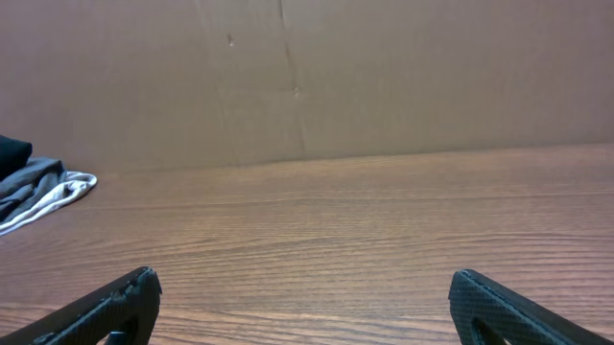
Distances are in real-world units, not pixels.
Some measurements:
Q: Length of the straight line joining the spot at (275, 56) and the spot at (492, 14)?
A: 36.9 cm or so.
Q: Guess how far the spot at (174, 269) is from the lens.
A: That's 39.3 cm.
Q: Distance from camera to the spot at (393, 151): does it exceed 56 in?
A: no
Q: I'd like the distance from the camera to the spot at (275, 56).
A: About 56.9 cm from the camera.
